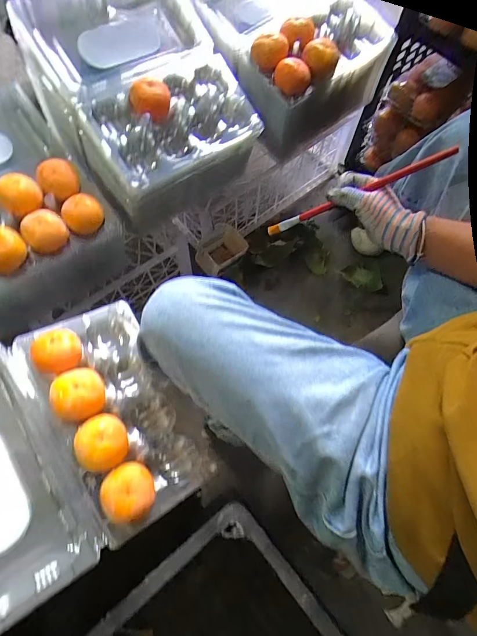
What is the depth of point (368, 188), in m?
0.487
